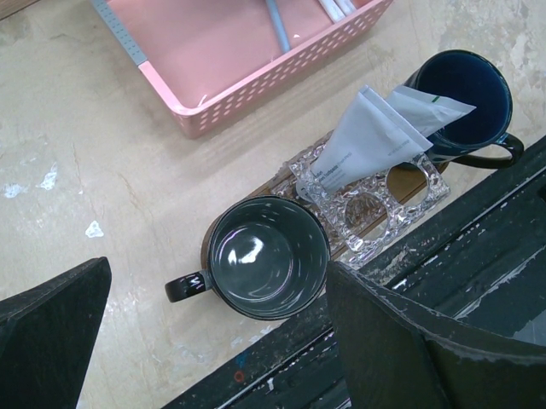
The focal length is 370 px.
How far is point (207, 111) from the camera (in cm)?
32.5
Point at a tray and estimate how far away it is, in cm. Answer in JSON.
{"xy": [201, 46], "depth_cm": 41.5}
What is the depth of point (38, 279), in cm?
35.4
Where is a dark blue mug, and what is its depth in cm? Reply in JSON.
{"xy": [457, 76], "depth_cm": 33.5}
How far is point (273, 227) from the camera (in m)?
0.329
